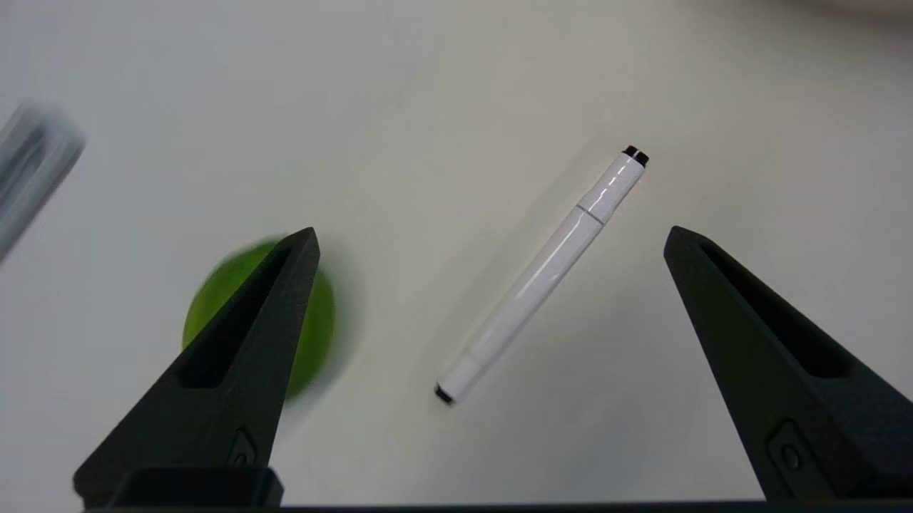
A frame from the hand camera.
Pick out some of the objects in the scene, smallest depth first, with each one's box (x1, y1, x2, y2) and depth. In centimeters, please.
1. green ball: [182, 238, 335, 401]; 21.9 cm
2. white marker pen: [435, 146, 648, 405]; 22.7 cm
3. gray metallic object: [0, 106, 84, 262]; 28.2 cm

